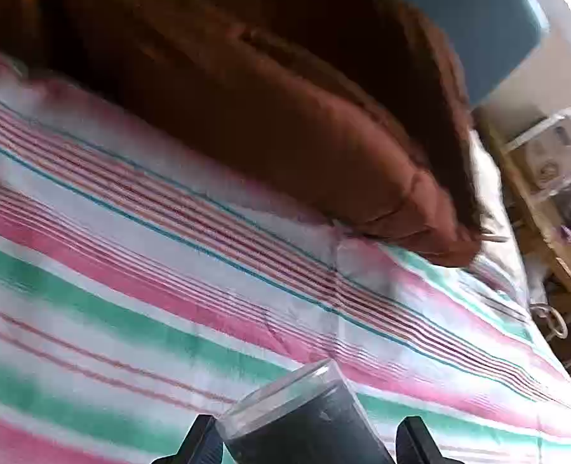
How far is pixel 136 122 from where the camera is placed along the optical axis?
0.703 ft

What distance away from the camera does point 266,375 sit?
178 millimetres

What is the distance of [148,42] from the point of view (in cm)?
20.1

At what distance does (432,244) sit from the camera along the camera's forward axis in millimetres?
270

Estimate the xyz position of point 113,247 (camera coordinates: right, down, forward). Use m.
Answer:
(-0.078, 0.004, 0.165)

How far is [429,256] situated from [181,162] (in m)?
0.190

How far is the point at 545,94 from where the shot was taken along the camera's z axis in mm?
1011

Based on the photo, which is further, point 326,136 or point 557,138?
point 557,138

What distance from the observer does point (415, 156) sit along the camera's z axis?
0.911ft

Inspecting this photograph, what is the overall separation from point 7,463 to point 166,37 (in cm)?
22.0

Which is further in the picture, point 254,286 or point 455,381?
point 455,381

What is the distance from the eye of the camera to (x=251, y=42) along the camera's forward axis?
0.776 feet

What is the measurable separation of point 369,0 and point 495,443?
457 mm

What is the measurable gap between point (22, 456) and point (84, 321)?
5.9 cm

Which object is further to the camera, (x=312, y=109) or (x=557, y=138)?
(x=557, y=138)

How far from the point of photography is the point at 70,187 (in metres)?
0.167

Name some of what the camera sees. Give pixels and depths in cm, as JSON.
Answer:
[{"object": "brown quilt", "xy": [253, 98], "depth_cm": 21.6}, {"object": "striped bedspread", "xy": [30, 287], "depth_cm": 13.1}]

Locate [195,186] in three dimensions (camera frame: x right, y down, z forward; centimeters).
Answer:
(-5.0, -2.7, 21.5)
